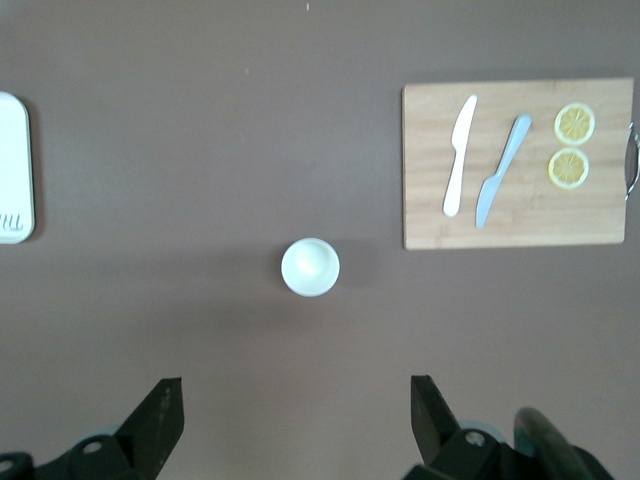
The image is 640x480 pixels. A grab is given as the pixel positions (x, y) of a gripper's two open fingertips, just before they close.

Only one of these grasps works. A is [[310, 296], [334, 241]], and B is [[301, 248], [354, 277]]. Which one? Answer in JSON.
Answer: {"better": "A", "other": "slips"}

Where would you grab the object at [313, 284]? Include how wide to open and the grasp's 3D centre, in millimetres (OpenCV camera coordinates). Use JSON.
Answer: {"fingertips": [[281, 257], [340, 268]], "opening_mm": 90, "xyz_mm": [-17, 32, 586]}

